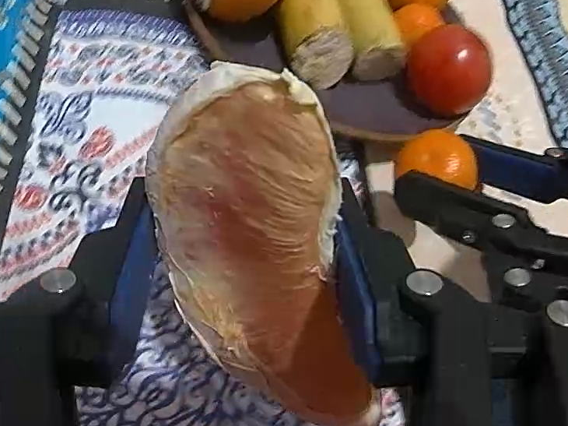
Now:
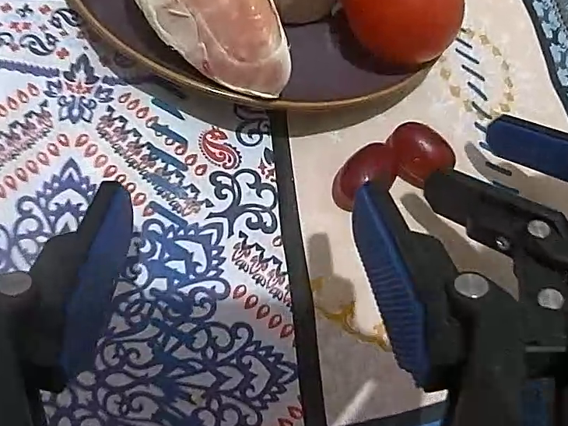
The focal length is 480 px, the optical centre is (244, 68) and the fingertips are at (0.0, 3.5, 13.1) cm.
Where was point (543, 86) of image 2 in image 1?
[543, 136]
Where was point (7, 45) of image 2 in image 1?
[152, 82]
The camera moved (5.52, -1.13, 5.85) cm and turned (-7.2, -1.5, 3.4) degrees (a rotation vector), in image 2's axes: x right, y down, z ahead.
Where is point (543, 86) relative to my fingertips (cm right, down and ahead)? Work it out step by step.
In image 1: (543, 136)
Lens distortion: too large to triangulate
Estimated depth ≈ 22.8 cm
Right of the camera ≈ 16.6 cm
Down from the camera ≈ 1.0 cm
Offset = (right, down, depth) - fingertips = (16.6, 1.0, 22.8) - (0.0, 3.5, 13.1) = (16.6, -2.5, 9.7) cm
If I closed now, would that point be between the fingertips? no
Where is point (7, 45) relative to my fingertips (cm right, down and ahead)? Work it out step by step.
In image 1: (152, 82)
Lens distortion: too large to triangulate
Estimated depth ≈ 17.7 cm
Right of the camera ≈ -9.6 cm
Down from the camera ≈ -0.9 cm
Offset = (right, down, depth) - fingertips = (-9.6, -0.9, 17.7) - (0.0, 3.5, 13.1) = (-9.6, -4.4, 4.6) cm
If I closed now, would that point be between the fingertips? no
